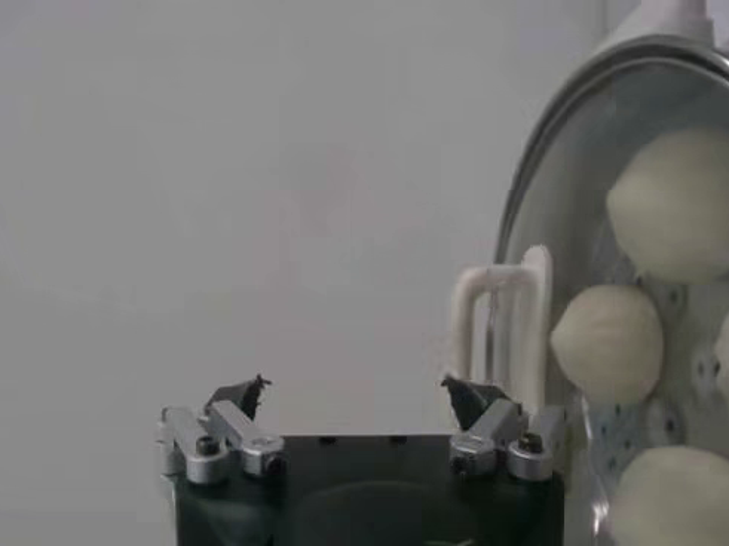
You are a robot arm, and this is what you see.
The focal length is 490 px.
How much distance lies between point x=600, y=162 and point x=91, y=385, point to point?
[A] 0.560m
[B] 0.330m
A

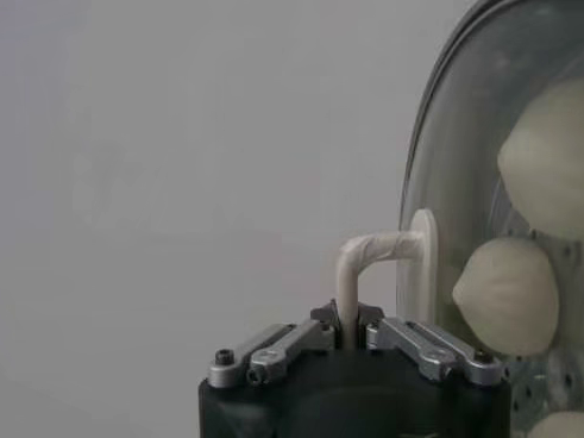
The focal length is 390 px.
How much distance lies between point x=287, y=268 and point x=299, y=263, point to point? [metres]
0.017m

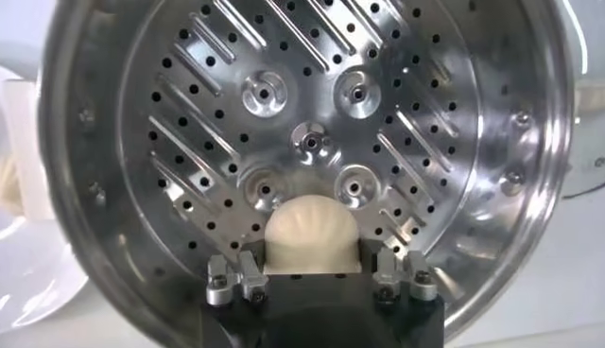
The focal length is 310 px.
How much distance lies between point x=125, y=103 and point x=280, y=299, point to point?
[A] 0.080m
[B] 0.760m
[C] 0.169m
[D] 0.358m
C

